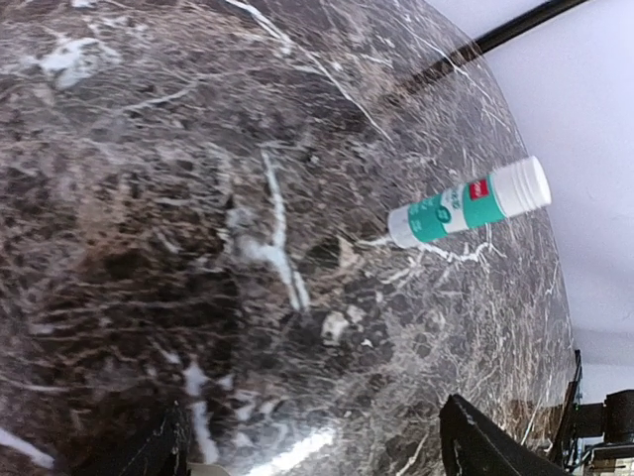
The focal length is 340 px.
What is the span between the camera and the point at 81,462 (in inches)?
2.82

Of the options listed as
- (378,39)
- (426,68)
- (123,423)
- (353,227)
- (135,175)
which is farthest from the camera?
(426,68)

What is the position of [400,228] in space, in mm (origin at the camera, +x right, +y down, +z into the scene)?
(51, -6, 183)

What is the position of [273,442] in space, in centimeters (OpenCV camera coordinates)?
(-1.3, 7.8, 11.4)

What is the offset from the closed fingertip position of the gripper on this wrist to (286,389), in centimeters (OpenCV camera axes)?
(-1.1, 0.4, 3.2)

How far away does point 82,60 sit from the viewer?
100 mm

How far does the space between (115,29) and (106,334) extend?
0.124 meters

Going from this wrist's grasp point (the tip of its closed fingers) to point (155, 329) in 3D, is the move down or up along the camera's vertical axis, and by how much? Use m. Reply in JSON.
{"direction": "up", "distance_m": 0.025}

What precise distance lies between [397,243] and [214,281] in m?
0.111

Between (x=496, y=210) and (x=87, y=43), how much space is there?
19.4 centimetres

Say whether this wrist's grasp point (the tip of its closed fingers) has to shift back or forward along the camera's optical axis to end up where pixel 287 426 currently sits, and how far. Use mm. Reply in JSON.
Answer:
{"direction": "forward", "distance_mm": 27}

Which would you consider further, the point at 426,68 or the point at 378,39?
the point at 426,68

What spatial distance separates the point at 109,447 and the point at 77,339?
0.035 m

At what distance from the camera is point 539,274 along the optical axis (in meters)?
0.397

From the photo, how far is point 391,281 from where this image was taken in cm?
18.0

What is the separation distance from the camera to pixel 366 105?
8.27 inches

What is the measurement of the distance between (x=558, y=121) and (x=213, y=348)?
761 mm

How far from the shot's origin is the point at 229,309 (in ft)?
0.389

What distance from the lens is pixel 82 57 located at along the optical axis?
3.95 inches

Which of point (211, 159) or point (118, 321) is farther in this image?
point (211, 159)

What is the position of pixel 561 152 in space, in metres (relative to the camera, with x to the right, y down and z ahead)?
(0.524, -0.181, 0.556)

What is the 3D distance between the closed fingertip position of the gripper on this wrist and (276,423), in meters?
0.033

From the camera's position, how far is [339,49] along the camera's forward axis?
0.691 ft

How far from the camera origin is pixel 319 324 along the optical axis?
0.142 meters

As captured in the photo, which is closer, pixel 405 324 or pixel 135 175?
pixel 135 175

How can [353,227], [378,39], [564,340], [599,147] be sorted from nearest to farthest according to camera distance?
[353,227]
[378,39]
[564,340]
[599,147]

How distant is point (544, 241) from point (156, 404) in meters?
0.572
